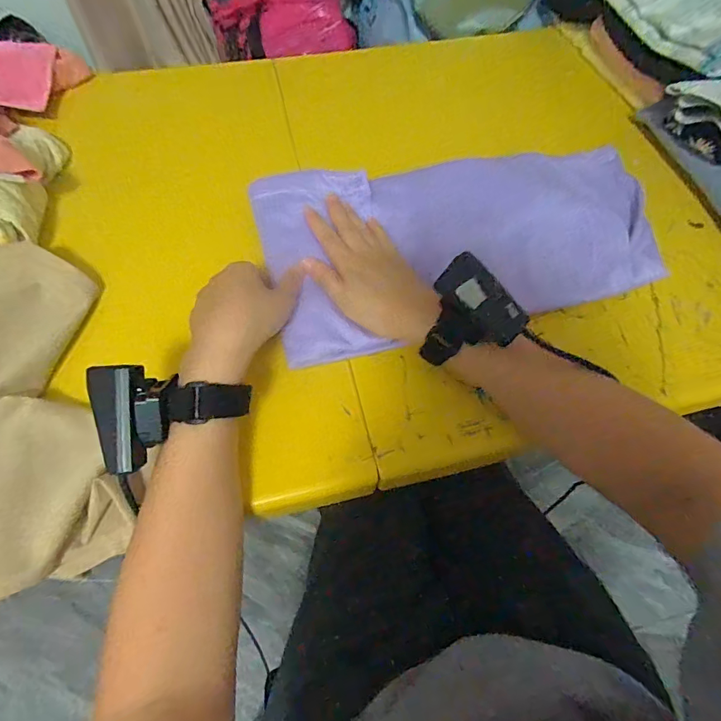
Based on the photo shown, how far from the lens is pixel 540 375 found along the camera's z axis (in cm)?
32.6

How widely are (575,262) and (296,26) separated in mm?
618

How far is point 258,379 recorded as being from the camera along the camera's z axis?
36.3 centimetres

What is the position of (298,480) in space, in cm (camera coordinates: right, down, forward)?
(-4.8, 9.4, 33.9)

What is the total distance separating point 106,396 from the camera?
26.6 centimetres

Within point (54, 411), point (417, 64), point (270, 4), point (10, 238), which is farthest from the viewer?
point (270, 4)

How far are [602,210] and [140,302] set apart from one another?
18.55 inches

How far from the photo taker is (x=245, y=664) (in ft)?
2.68

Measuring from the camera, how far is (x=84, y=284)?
0.39 metres

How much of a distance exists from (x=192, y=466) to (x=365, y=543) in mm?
249

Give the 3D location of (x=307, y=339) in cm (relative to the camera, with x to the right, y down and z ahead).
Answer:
(-4.6, -1.8, 37.6)

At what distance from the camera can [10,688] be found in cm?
80.2

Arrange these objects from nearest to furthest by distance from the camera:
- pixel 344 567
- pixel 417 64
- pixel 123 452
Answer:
pixel 123 452 < pixel 344 567 < pixel 417 64

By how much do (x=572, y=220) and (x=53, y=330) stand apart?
0.49 metres

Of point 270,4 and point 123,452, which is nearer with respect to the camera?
point 123,452

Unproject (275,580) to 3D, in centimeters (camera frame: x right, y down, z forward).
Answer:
(-17.8, 45.8, 90.8)

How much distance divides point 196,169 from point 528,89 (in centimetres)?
41.5

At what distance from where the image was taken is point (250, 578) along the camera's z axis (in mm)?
891

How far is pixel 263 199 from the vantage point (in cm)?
41.6

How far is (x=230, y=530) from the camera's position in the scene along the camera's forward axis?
291mm

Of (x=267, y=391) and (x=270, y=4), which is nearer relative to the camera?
(x=267, y=391)

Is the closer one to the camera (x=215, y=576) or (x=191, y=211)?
(x=215, y=576)

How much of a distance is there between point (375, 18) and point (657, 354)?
2.138ft
